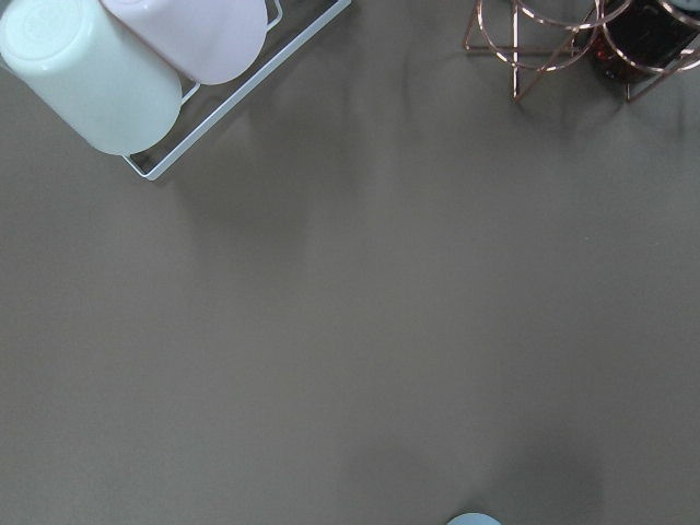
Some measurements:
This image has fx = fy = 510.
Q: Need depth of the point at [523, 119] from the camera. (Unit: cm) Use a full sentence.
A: The z-distance from the camera to the point at [523, 119] is 42 cm.
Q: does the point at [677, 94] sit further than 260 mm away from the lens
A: Yes
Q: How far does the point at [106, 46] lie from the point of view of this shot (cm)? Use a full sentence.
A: The camera is separated from the point at [106, 46] by 27 cm.
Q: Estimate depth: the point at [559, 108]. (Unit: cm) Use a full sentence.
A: The point at [559, 108] sits 41 cm from the camera.
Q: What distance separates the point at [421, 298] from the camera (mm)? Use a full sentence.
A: The point at [421, 298] lies at roughly 410 mm from the camera.
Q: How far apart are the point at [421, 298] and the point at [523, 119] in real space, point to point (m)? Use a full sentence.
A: The real-world distance between the point at [421, 298] and the point at [523, 119] is approximately 0.17 m.
